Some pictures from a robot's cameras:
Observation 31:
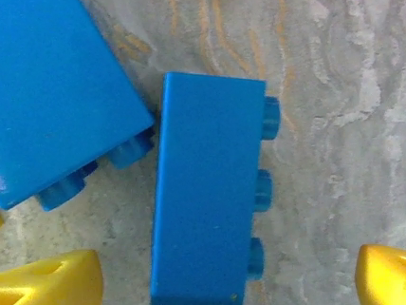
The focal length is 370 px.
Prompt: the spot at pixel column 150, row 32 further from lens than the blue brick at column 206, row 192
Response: yes

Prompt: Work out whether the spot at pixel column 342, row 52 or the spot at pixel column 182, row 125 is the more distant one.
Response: the spot at pixel column 342, row 52

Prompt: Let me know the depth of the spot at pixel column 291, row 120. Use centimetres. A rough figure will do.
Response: 10 cm

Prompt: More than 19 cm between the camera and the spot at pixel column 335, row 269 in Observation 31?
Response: no

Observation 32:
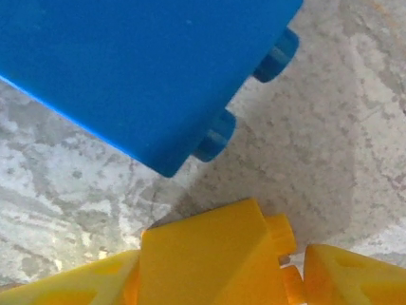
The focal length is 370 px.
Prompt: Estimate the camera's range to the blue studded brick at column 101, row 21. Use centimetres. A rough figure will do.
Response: 5 cm

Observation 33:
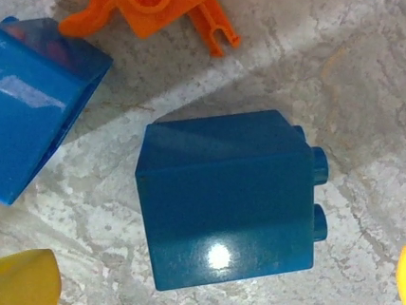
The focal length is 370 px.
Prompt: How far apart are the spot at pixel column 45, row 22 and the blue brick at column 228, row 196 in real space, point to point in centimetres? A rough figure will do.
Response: 6 cm

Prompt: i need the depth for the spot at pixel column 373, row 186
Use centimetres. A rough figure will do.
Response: 12 cm

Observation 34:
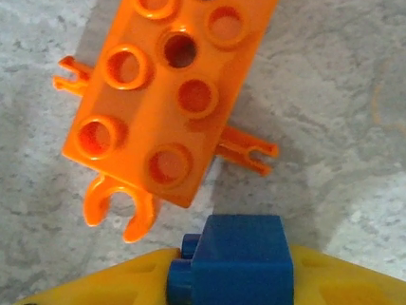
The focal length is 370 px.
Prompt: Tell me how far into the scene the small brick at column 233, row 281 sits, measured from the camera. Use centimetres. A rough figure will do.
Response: 7 cm

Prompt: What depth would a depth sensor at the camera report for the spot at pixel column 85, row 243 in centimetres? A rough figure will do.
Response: 11 cm

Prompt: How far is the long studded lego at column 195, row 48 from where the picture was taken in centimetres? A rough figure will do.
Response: 8 cm

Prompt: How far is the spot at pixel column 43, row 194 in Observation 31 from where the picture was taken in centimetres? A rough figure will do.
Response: 7 cm

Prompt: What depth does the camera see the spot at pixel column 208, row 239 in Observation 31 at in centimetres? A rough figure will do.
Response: 7 cm

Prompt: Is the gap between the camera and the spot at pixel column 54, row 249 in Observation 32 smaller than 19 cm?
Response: yes

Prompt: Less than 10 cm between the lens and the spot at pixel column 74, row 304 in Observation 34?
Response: yes

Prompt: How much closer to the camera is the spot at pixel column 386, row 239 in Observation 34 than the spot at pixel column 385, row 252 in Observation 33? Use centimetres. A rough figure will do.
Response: 3 cm

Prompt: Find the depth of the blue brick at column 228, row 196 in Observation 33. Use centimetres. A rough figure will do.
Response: 8 cm

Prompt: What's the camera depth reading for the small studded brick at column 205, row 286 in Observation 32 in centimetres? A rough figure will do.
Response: 7 cm

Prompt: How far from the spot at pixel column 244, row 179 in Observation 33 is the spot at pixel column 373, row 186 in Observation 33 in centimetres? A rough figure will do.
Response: 6 cm

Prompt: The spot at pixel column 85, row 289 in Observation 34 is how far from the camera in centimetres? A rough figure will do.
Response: 7 cm

